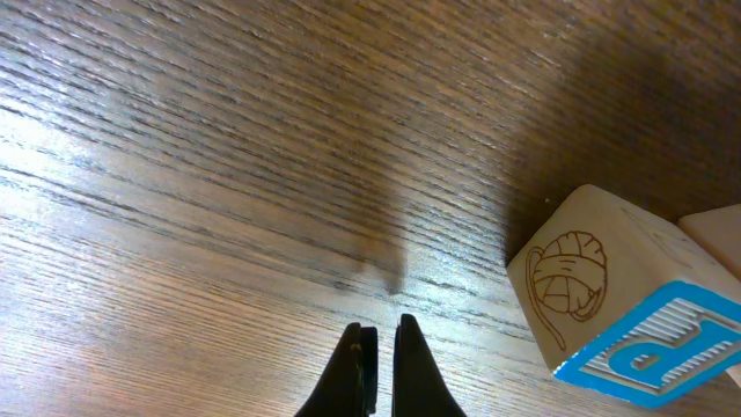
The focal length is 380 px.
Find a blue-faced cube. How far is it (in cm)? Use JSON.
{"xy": [629, 295], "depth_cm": 6.3}
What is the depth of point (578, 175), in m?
0.082
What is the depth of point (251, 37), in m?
0.066
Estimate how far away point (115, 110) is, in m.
0.073
